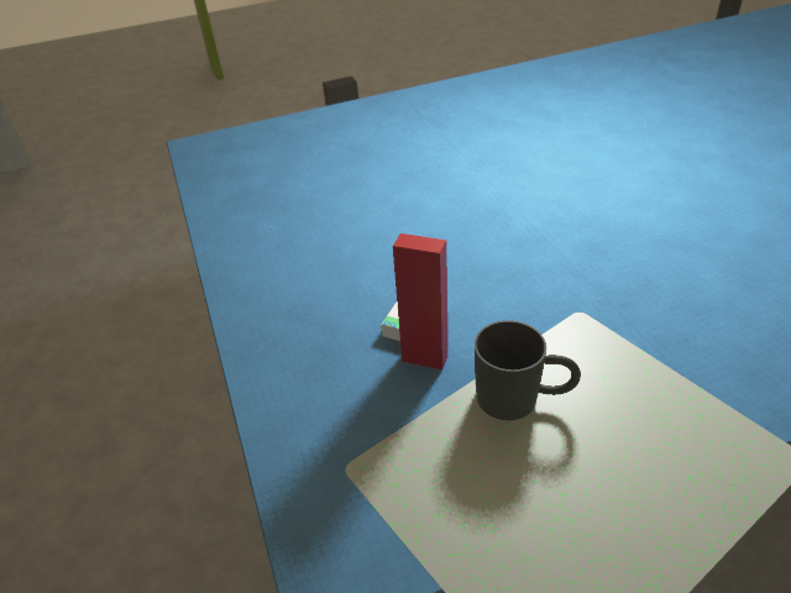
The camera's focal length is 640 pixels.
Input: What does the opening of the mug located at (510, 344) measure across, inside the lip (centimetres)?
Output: 7 cm.
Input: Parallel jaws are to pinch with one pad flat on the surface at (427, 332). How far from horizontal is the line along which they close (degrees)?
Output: 0°.
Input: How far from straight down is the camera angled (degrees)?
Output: 49°.
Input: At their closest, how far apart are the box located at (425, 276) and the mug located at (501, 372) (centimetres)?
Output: 4 cm.
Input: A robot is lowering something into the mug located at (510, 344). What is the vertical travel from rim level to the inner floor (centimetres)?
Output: 8 cm.
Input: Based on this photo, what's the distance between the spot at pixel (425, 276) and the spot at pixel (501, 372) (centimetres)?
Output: 13 cm.
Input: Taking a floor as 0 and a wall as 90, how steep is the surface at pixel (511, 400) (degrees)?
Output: 87°.
